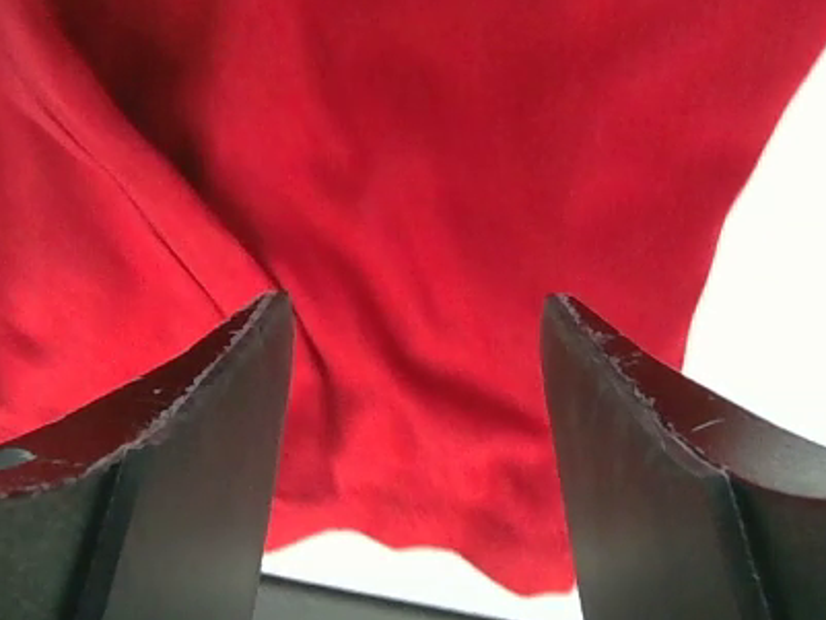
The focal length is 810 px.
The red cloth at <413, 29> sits 6.7 cm from the gripper's fingertips.
